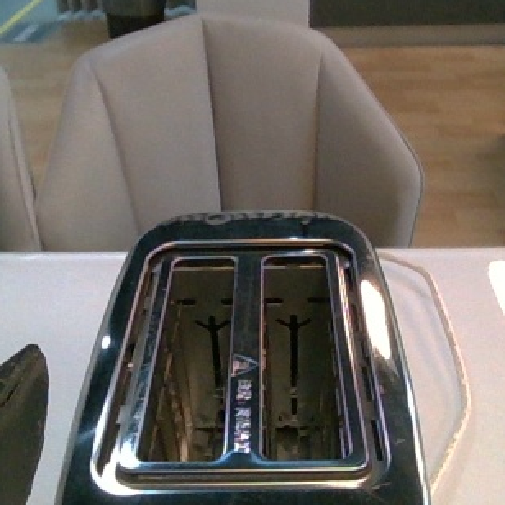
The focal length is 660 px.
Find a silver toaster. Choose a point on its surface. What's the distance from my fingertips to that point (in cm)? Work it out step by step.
Where the fingertips would meet: at (312, 373), depth ≈ 10.0 cm
Silver toaster: at (245, 474), depth ≈ 25.9 cm
Ahead = object depth - fingertip depth = 25.9 - 10.0 = 15.9 cm
Right of the fingertips ≈ -1.4 cm
Down from the fingertips ≈ 7.6 cm
Total distance = √(ahead² + right² + down²) = √(15.9² + (-1.4)² + 7.6²) = 17.7 cm
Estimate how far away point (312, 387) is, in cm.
43.0
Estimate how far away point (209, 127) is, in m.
0.895
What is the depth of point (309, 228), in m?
0.407
